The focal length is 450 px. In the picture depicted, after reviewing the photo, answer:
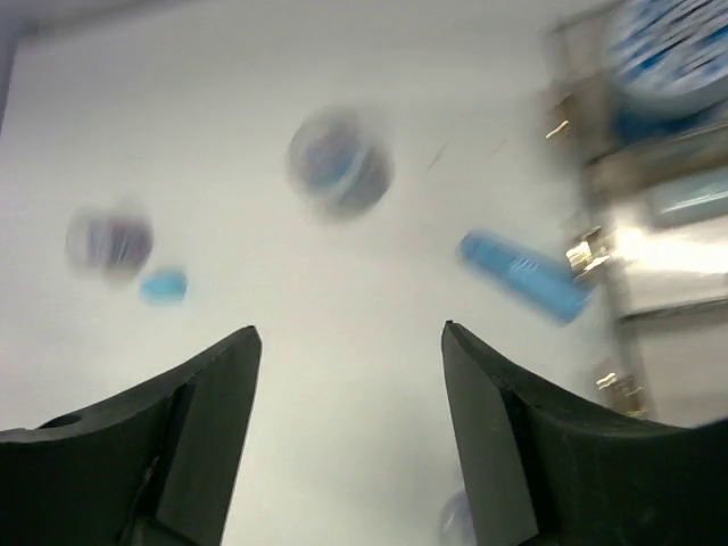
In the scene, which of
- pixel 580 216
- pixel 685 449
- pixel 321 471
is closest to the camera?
pixel 685 449

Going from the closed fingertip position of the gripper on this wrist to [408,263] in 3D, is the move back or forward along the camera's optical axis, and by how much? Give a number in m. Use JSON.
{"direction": "forward", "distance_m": 0.172}

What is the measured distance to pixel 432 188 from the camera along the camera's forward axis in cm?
32.2

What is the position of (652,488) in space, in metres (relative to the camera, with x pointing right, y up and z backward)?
(0.030, -0.022, -0.047)

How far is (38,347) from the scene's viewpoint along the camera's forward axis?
508mm

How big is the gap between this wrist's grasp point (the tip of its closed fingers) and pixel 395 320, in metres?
0.173

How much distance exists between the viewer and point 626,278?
0.261 metres

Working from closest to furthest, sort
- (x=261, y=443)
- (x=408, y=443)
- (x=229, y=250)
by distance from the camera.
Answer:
(x=408, y=443) < (x=261, y=443) < (x=229, y=250)

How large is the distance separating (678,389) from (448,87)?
0.244 m

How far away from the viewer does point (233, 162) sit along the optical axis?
1.353ft

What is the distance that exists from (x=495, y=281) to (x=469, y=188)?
6.8 cm

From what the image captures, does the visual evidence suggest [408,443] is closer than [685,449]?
No

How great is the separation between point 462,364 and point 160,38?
0.533 meters

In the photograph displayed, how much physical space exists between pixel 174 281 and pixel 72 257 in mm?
181

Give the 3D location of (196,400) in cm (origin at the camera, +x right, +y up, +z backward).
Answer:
(-3.5, -2.6, -9.3)

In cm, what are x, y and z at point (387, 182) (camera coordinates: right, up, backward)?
(1.6, 7.1, -33.9)

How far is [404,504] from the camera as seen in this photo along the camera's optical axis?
298 mm

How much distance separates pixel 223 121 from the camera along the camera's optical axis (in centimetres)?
42.7

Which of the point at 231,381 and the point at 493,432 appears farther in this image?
the point at 231,381

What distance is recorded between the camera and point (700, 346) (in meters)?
0.241

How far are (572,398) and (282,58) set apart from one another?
40.5 cm

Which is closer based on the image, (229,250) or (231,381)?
(231,381)

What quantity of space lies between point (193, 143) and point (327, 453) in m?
0.316

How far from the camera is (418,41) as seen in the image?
0.345 metres

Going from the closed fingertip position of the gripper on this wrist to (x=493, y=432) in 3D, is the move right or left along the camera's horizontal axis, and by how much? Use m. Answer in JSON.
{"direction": "right", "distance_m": 0.031}

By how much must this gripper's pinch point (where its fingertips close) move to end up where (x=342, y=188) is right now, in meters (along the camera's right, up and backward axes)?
(-0.011, 0.079, -0.157)

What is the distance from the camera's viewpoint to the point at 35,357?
50.6 cm
